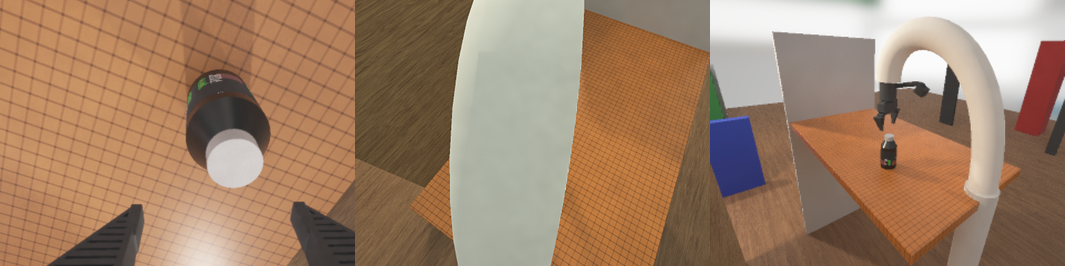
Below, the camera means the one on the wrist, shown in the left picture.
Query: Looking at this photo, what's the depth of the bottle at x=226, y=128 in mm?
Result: 163 mm
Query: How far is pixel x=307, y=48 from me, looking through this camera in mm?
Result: 235 mm
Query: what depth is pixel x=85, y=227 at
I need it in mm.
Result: 319 mm
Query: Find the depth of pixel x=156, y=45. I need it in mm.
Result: 240 mm
